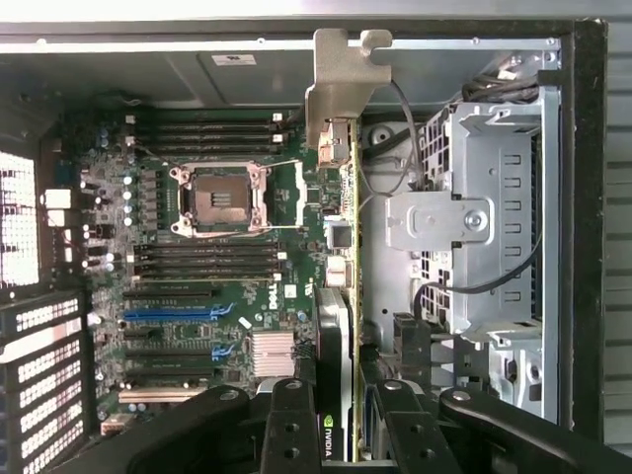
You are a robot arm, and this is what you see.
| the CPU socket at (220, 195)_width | 9 cm |
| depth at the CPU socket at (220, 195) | 39 cm |
